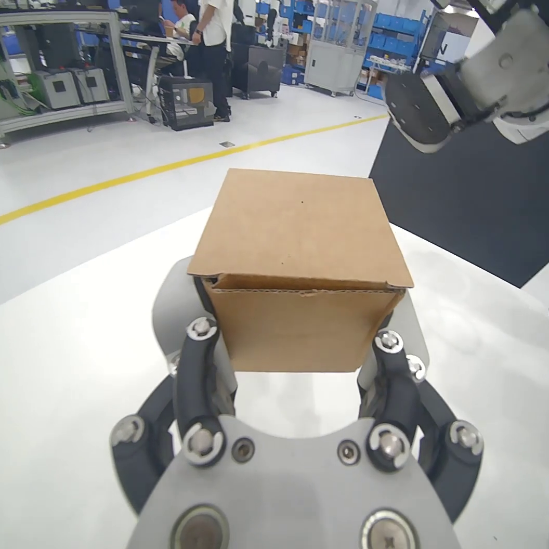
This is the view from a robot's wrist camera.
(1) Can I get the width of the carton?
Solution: 83 mm
